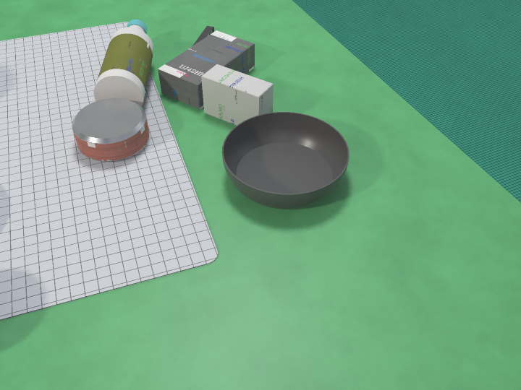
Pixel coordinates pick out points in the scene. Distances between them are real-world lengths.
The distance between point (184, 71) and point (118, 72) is 87 millimetres.
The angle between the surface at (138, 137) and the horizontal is 90°.
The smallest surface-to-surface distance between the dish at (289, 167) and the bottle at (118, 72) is 134 millimetres.
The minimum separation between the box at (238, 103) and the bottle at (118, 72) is 73 millimetres.
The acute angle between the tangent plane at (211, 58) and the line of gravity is 90°.
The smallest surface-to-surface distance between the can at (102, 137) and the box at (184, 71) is 66 millimetres.
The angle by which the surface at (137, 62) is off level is 44°.
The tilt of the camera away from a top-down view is 45°.
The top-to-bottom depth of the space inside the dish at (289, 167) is 35 millimetres.
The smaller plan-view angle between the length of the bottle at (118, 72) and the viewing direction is 2°.
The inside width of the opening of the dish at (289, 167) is 135 millimetres.
